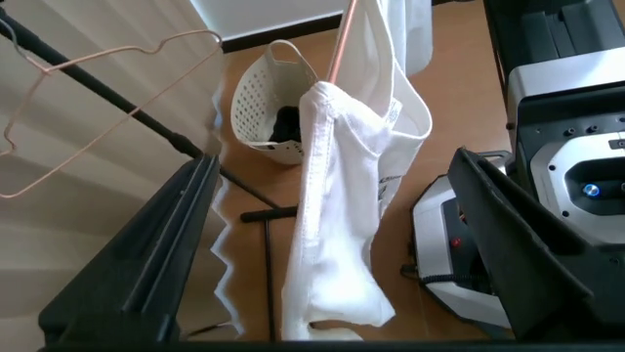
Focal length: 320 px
[INFO] nearest pick (the spot at pixel (157, 89), the spot at pixel (253, 216)): the spot at pixel (157, 89)
[INFO] farther object (the spot at pixel (291, 92) | the spot at pixel (566, 62)): the spot at pixel (291, 92)
[INFO] nearer the camera, the spot at pixel (23, 173) or the spot at pixel (286, 59): the spot at pixel (23, 173)
[INFO] point-to-point distance the spot at pixel (157, 89)–the spot at pixel (566, 62): 1.16 m
[INFO] depth reading for the spot at pixel (287, 174): 1.50 m
[INFO] 3D dist the spot at pixel (291, 92) to the spot at pixel (253, 216): 0.60 m
[INFO] the spot at pixel (286, 59)–the spot at pixel (23, 173) distance: 0.99 m
